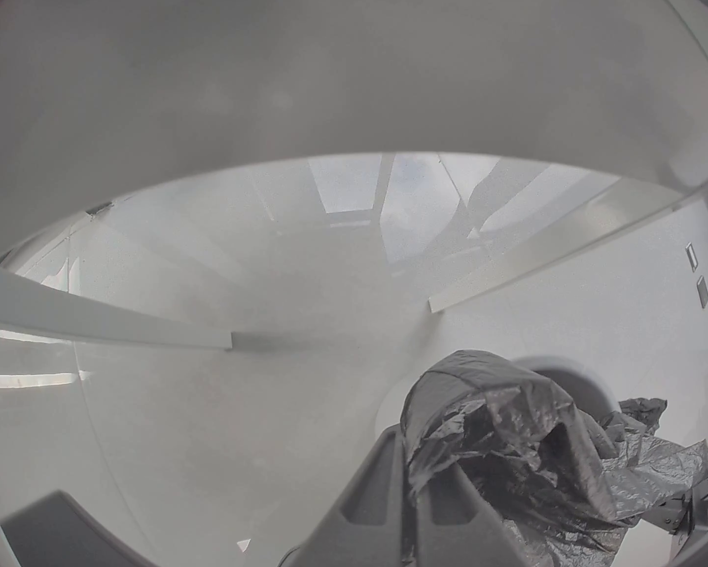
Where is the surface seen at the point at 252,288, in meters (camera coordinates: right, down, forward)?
(-0.155, 0.007, 0.386)

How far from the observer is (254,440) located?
0.333m

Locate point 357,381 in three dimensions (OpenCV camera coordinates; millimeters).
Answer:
(2, 142, 360)

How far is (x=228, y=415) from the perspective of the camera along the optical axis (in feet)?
1.117

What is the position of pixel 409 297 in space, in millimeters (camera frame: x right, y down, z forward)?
(86, 22, 392)

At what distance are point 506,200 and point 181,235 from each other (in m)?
0.606

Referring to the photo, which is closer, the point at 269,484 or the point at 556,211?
the point at 269,484

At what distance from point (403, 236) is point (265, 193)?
0.244 meters

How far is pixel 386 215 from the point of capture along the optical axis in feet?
1.386

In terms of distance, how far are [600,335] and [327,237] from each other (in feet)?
1.959

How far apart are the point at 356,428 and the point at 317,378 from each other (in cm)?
9.3

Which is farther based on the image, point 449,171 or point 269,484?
point 449,171

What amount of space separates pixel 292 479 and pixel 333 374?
0.574 feet

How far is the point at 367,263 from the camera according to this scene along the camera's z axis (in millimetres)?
402

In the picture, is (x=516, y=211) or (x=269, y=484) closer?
(x=269, y=484)

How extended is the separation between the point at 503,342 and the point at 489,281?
0.734 feet

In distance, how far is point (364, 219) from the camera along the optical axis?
41.9 cm

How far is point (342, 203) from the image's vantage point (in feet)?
1.391

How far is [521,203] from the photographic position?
0.448 meters

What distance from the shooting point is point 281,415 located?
345mm

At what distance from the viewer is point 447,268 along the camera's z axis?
15.96 inches
